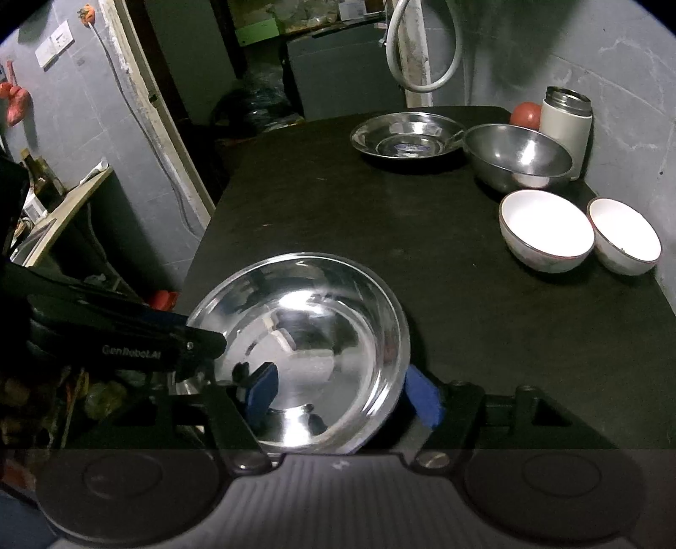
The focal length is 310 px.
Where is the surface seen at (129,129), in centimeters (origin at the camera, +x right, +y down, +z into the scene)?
(-62.6, -47.9, 66.1)

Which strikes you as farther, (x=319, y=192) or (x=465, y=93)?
(x=465, y=93)

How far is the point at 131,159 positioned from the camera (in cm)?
73.6

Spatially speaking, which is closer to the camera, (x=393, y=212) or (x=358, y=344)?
(x=358, y=344)

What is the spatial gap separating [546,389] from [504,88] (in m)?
0.55

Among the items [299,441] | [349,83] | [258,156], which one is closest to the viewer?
[299,441]

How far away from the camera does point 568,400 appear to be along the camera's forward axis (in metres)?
0.16

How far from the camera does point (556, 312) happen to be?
19.9 centimetres

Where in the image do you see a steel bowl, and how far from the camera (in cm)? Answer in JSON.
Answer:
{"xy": [518, 156], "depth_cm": 29.5}

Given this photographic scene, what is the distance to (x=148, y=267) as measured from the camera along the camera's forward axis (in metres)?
1.07

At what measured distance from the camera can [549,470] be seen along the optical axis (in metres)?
0.04

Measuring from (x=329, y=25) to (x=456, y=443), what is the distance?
203.8cm

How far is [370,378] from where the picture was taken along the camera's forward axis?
0.17 m

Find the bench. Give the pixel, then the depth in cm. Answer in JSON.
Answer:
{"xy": [321, 220], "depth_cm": 31.8}

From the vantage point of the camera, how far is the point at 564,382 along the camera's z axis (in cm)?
16.6

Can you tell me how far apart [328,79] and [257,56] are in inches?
37.68

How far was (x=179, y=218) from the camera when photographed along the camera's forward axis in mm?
936

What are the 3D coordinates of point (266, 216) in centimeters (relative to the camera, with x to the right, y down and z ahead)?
(-8.7, -8.8, 34.6)

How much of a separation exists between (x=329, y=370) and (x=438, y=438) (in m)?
0.13
